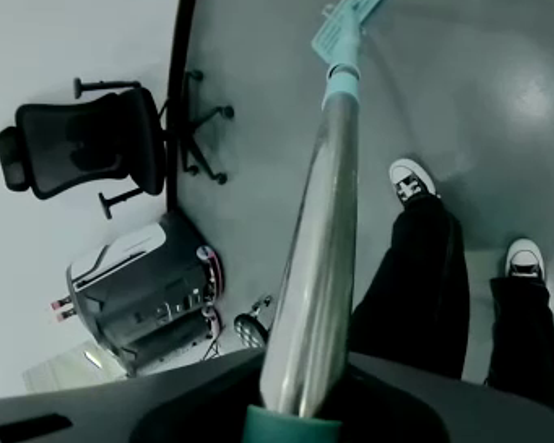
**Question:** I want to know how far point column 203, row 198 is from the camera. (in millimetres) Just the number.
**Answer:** 1738

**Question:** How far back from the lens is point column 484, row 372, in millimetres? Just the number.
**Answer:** 602

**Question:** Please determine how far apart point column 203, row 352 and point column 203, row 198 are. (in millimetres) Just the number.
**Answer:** 1818

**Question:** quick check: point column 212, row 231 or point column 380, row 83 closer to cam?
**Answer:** point column 380, row 83

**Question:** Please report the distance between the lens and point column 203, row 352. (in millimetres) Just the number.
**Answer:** 2508

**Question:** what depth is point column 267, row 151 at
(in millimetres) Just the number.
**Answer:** 1104

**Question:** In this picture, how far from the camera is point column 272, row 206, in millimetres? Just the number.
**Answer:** 1198

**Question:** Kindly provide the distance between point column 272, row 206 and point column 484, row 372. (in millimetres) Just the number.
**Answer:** 1130

